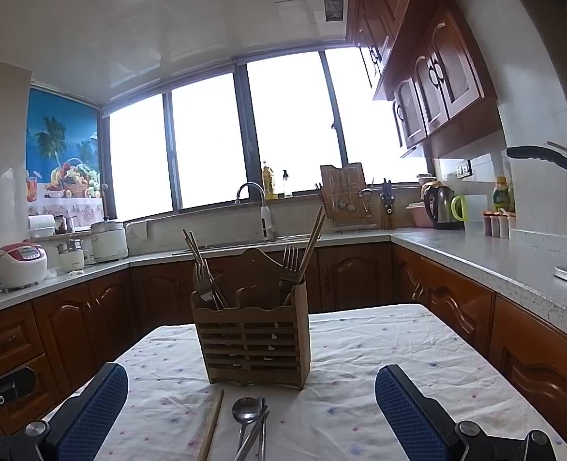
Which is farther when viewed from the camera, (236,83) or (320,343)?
(236,83)

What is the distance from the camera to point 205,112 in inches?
88.44

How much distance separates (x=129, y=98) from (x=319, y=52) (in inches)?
65.22

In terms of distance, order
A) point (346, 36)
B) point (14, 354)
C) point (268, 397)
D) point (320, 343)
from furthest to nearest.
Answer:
point (346, 36) → point (14, 354) → point (320, 343) → point (268, 397)

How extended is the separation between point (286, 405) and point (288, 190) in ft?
6.088

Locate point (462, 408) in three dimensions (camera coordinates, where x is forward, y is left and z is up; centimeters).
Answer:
(23.2, -20.0, -17.6)

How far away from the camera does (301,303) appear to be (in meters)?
0.355

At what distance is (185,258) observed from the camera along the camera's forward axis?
1.498 m

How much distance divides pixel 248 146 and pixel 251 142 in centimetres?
3.5

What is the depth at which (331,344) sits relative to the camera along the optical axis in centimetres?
45.0

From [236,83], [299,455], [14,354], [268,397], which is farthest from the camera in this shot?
[236,83]

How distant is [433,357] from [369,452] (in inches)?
7.81

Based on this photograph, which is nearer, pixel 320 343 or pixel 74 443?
pixel 74 443

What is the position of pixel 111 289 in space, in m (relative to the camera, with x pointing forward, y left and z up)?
(1.404, 0.932, -0.301)

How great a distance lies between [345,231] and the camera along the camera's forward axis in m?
1.805

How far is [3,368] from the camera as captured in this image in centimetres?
62.7

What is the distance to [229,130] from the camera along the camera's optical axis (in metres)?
2.239

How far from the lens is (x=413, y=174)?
7.025 feet

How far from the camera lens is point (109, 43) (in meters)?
1.430

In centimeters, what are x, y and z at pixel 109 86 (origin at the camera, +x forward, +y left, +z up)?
(197.1, 137.9, 128.1)

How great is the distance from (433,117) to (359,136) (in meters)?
0.913

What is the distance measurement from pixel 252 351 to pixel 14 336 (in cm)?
108.1

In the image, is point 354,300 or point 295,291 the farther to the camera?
point 354,300
